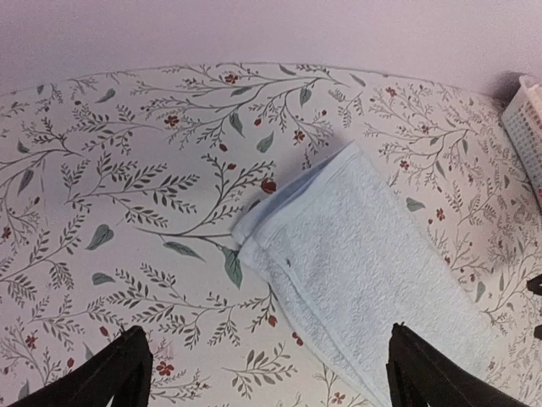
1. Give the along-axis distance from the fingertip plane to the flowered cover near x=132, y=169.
19.2 centimeters
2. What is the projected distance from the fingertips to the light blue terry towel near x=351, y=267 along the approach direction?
16.2 centimeters
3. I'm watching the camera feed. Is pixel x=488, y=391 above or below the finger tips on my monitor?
below
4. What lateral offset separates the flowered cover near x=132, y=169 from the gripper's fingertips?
13.8 centimeters to the left
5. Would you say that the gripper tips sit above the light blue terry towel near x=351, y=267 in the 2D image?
no
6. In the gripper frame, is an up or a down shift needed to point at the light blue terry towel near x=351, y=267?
down
